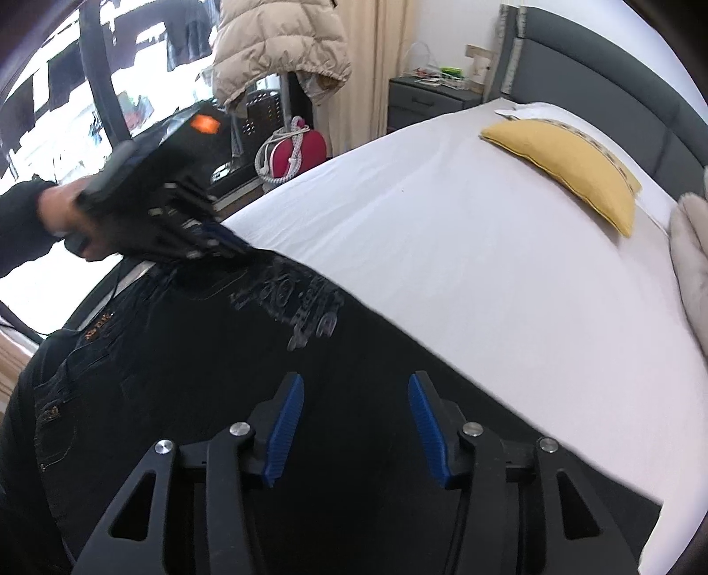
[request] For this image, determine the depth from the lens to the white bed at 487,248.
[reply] The white bed at 487,248 sits about 33 cm away.
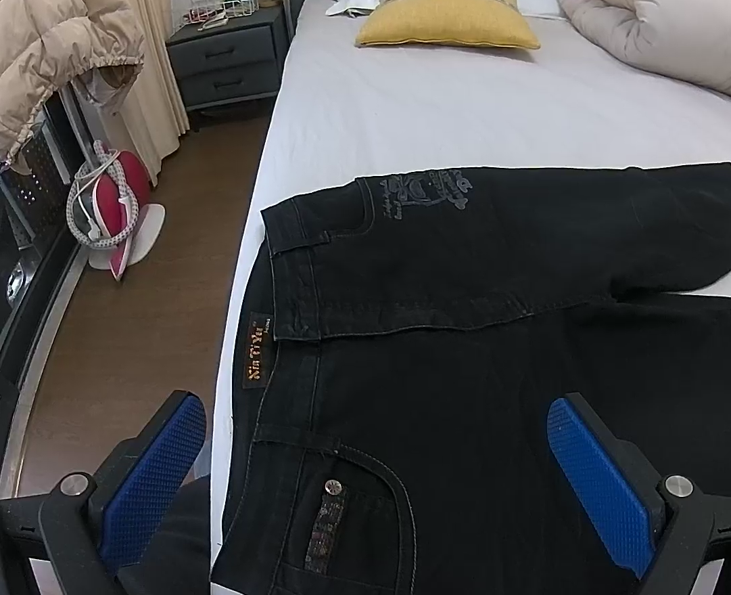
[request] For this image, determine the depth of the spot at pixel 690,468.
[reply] The spot at pixel 690,468 sits about 25 cm away.
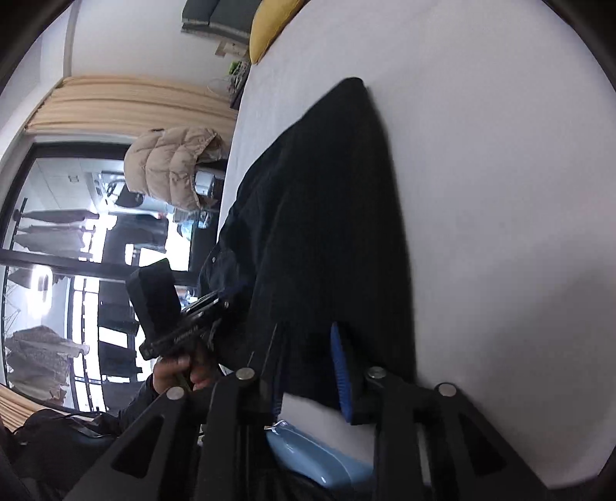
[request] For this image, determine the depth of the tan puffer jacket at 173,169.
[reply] The tan puffer jacket at 173,169 sits about 110 cm away.
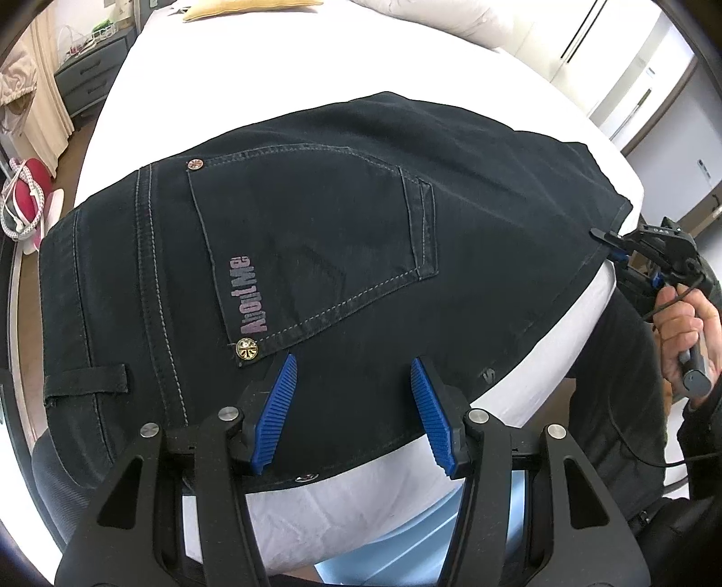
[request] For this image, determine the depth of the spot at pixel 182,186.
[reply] The spot at pixel 182,186 sits about 12 cm away.
